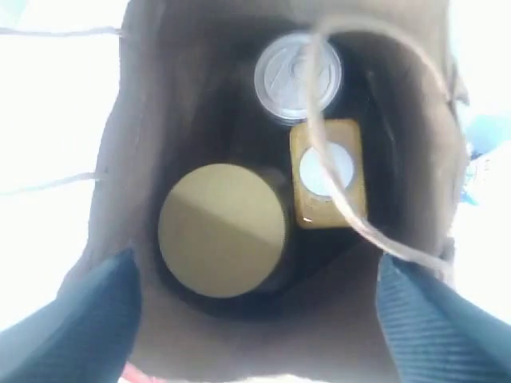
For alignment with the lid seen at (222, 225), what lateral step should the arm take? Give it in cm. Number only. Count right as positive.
-2.4
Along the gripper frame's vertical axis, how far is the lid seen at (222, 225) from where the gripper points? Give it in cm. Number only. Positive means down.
+5.6
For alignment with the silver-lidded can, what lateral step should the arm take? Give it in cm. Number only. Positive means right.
+1.8
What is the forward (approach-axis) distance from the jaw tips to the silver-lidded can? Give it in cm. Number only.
21.4
